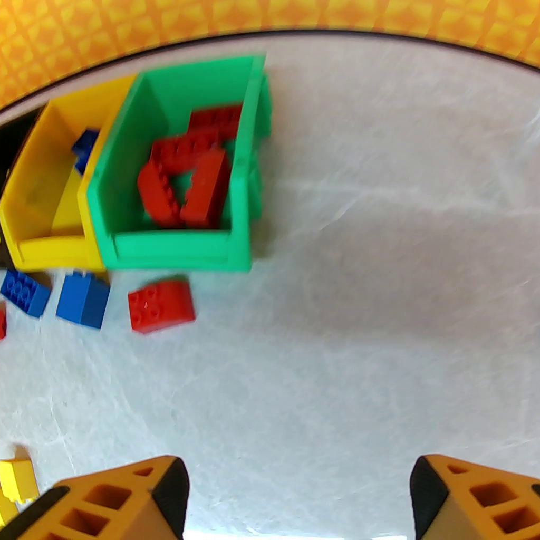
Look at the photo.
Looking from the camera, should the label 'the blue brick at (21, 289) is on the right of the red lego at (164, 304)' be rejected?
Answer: Yes.
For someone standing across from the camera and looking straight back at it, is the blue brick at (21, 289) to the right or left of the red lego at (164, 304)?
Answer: Right.
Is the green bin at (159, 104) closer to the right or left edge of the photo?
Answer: Left.
